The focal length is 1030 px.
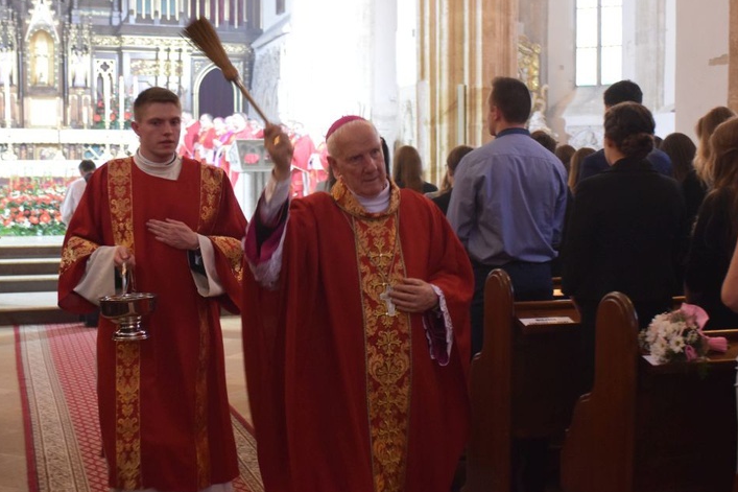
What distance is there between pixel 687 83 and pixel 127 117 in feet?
55.1

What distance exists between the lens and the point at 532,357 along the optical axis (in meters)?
4.09

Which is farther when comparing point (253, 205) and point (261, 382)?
point (253, 205)

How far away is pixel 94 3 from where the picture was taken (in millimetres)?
23848

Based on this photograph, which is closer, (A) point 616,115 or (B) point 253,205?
(A) point 616,115

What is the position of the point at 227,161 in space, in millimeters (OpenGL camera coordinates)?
(-1983, 1181, -14384)

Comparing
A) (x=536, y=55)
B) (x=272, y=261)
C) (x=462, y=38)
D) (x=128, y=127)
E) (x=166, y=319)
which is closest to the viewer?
(x=272, y=261)

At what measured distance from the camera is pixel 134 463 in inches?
144

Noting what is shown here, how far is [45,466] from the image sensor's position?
17.5 ft

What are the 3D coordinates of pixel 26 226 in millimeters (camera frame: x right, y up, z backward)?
(-5511, 319, -16573)

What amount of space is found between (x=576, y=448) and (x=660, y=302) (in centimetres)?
75

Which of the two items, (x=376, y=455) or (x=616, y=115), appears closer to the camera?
(x=376, y=455)

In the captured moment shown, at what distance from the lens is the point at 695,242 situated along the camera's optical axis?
3.80 meters

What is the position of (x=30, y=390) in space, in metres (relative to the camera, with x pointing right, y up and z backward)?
(-2.41, -1.03, -7.34)

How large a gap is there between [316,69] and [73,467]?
13.9m

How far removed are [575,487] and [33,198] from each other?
1473 centimetres

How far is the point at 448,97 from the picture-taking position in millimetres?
10217

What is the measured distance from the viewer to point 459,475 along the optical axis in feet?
15.2

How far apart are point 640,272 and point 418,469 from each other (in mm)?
1203

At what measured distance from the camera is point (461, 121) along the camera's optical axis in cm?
997

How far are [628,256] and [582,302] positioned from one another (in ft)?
0.83

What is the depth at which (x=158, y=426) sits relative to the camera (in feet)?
12.1

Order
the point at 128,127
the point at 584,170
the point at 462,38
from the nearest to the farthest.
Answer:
the point at 584,170 < the point at 462,38 < the point at 128,127
